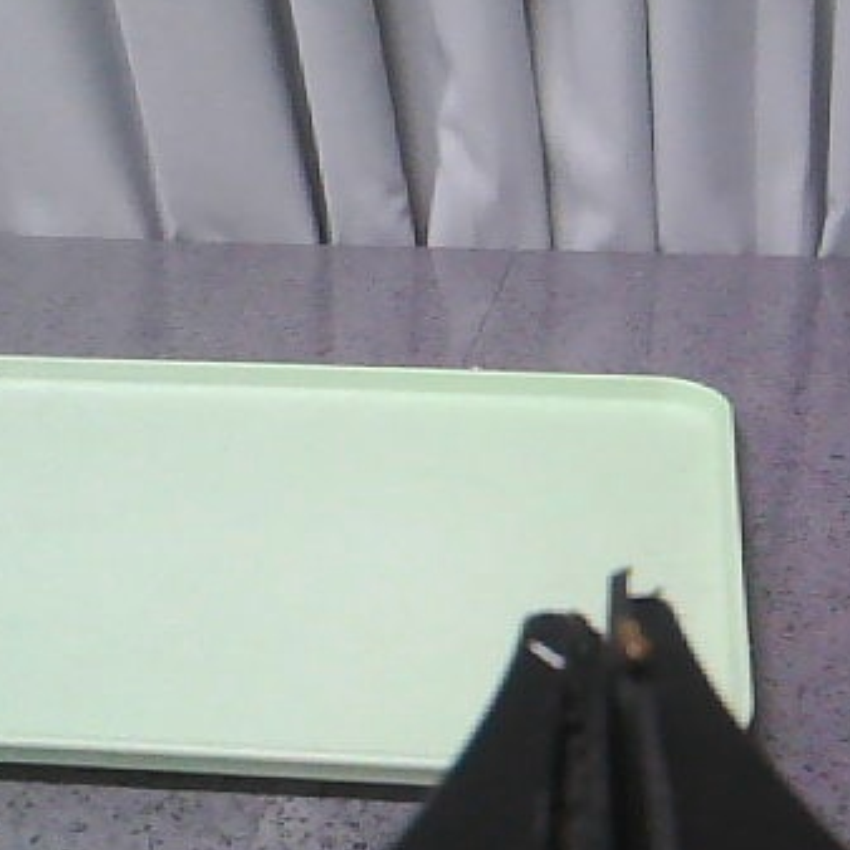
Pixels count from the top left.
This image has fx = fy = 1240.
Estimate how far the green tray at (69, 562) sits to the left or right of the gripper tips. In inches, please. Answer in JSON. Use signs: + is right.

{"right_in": -7.3}

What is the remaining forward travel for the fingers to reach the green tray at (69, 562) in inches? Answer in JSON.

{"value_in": 11.5}

